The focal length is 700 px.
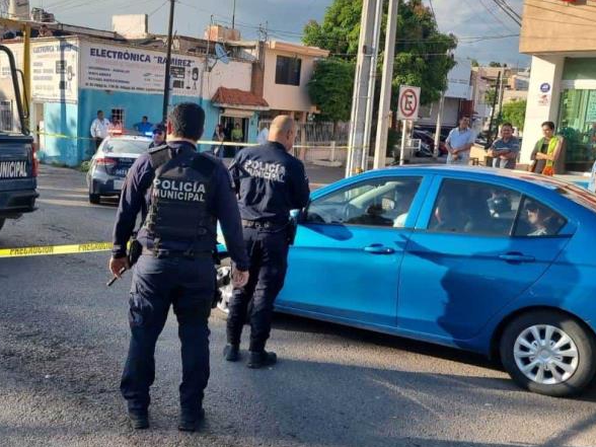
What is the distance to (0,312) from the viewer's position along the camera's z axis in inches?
224

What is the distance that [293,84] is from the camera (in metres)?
33.8

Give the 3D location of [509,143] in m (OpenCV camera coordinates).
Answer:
(3.66, -1.39, 12.53)

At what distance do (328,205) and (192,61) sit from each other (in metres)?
23.6

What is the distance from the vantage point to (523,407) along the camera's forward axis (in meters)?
4.58

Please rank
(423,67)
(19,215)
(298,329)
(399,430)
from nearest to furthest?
1. (399,430)
2. (298,329)
3. (19,215)
4. (423,67)

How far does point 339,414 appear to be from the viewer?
166 inches

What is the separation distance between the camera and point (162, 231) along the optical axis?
369cm

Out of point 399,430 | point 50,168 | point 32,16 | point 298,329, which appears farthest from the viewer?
point 32,16

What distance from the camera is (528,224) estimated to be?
16.1 ft

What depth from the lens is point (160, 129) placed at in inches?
685

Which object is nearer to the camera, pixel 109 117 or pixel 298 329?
pixel 298 329

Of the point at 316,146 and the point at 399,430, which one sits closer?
the point at 399,430

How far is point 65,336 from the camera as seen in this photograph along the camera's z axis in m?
5.24

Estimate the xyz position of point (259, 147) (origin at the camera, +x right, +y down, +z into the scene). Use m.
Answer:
(-0.28, -0.55, 5.05)

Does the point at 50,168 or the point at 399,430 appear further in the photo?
the point at 50,168

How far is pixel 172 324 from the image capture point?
5.74 meters

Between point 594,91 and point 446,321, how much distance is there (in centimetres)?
1348

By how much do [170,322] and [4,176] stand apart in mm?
3067

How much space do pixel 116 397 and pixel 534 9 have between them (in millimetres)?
14955

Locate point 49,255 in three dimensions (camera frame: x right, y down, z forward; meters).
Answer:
(-2.90, 0.38, 8.00)

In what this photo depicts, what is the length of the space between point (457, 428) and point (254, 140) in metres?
28.6

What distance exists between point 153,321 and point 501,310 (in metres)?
2.41
